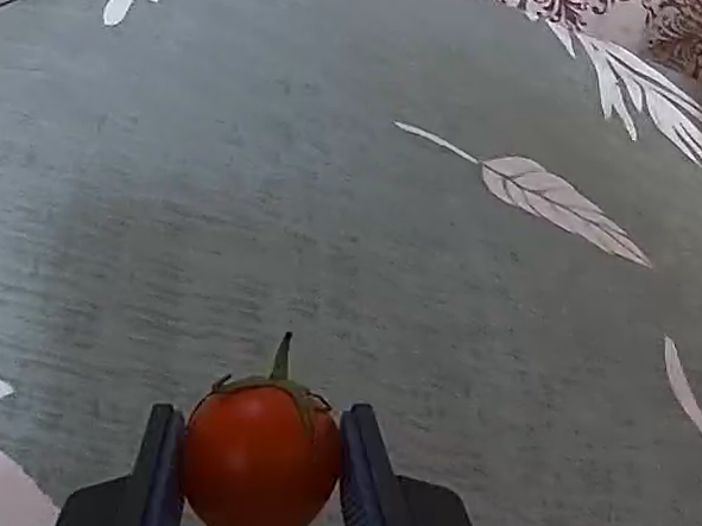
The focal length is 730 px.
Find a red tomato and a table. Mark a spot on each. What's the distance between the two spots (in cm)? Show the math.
Red tomato: pixel (261, 469), depth ≈ 11.0 cm
Table: pixel (146, 182), depth ≈ 22.6 cm
Difference across the image ≈ 6.5 cm
Depth difference = 22.6 - 11.0 = 11.6 cm
Straight-line distance = √(difference across the image² + depth difference²) = √(6.5² + 11.6²) = 13.3 cm
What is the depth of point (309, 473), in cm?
11.1
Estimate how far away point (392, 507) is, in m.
0.090
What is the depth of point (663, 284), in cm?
24.7
